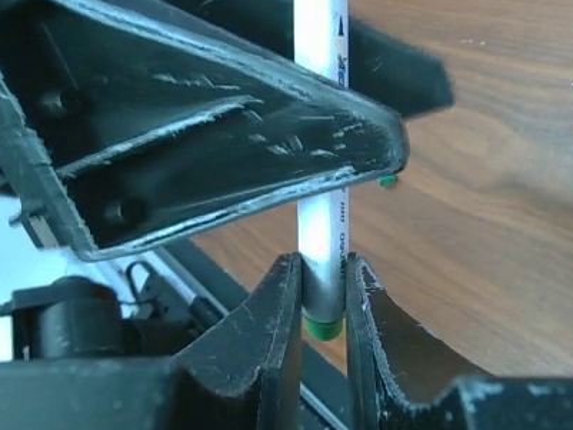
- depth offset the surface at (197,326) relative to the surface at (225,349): 40 cm
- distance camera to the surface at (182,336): 46 cm
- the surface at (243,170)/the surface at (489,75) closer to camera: the surface at (243,170)
